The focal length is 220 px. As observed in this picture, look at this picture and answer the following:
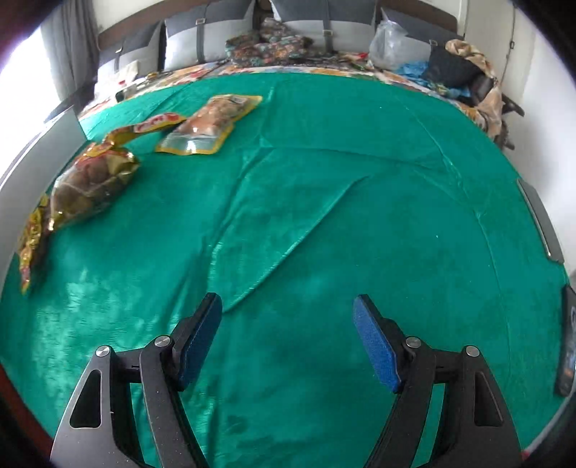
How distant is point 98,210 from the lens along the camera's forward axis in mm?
175

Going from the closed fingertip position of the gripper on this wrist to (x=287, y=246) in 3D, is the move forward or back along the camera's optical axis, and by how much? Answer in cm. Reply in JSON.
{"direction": "forward", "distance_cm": 2.8}

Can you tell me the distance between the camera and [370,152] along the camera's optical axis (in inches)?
8.77

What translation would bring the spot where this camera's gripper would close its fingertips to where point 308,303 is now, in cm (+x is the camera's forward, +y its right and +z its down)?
(0.6, 1.3, 0.5)

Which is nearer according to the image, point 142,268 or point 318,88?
point 142,268

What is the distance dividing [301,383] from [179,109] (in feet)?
1.40

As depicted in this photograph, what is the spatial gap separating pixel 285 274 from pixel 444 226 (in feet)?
0.49

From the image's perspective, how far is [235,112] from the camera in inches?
10.04

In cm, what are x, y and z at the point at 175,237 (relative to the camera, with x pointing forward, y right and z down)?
(16.3, -8.9, 0.0)

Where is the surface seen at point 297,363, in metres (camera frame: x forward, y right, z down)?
(0.114, 0.007, 0.073)

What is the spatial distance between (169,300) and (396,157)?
0.26m

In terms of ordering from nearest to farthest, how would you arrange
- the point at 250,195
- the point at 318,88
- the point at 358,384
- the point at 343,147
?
the point at 358,384
the point at 250,195
the point at 343,147
the point at 318,88

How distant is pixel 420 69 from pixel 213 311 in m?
1.32

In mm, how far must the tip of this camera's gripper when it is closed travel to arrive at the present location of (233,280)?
39

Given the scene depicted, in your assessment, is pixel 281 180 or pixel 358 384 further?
pixel 281 180

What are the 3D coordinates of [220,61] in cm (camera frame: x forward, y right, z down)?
(82.9, -33.2, -89.9)

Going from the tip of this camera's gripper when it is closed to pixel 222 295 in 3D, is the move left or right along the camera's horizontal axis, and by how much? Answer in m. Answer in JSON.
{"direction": "left", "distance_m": 0.042}

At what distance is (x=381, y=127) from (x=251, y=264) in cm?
25.7

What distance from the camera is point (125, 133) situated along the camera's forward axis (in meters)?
0.21

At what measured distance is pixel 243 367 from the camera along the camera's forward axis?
0.11 metres

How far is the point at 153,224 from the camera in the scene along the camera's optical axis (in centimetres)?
17.2

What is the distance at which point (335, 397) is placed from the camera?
101 mm

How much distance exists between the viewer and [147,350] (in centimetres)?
6.3

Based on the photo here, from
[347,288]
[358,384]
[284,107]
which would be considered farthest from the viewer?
[284,107]

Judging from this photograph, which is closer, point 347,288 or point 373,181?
point 347,288

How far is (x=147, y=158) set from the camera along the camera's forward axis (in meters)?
0.23

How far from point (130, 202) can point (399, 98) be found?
1.623ft
